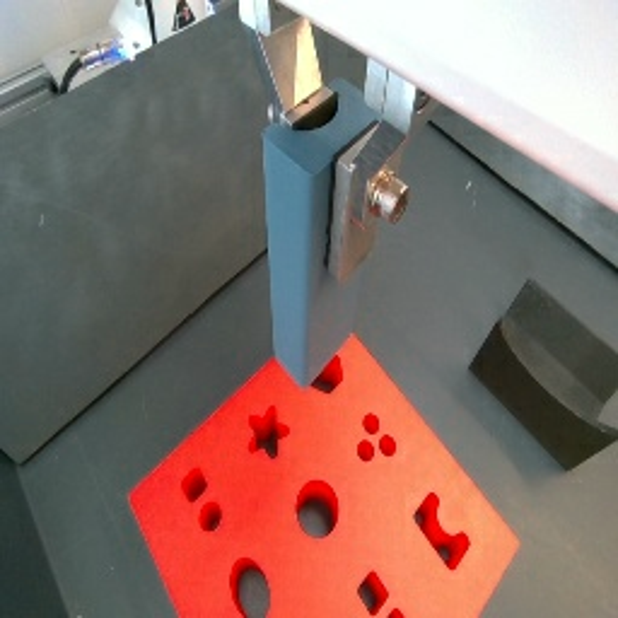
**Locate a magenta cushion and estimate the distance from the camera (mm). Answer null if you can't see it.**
null

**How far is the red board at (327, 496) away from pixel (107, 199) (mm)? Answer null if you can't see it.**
298 mm

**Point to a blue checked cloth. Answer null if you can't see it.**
null

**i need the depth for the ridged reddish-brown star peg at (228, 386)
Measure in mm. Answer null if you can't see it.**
null

